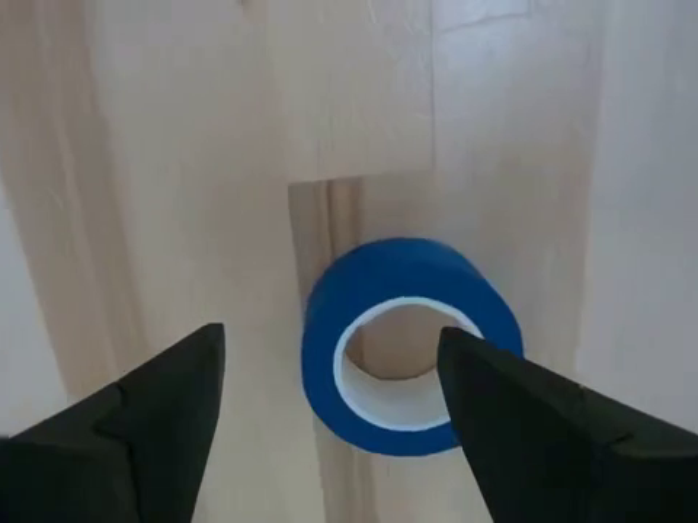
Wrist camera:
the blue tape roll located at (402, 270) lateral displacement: Right by 0.019 m
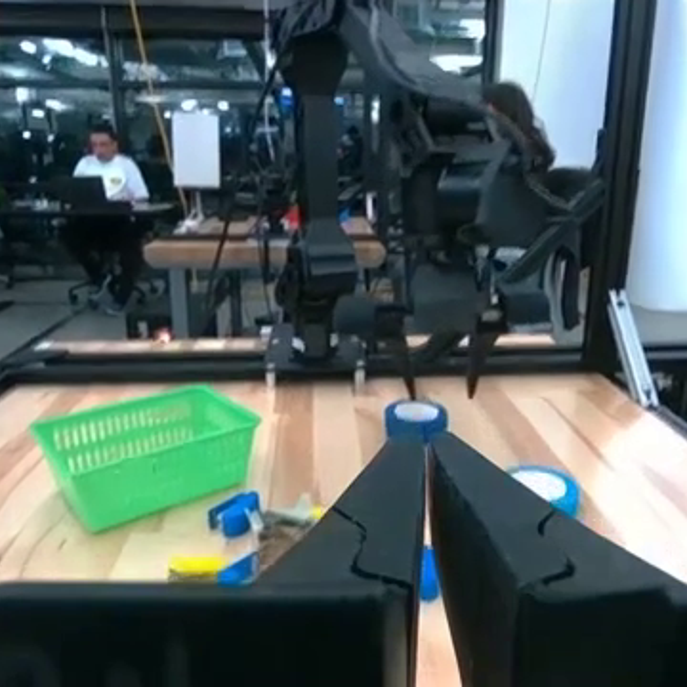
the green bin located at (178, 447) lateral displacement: Left by 0.153 m
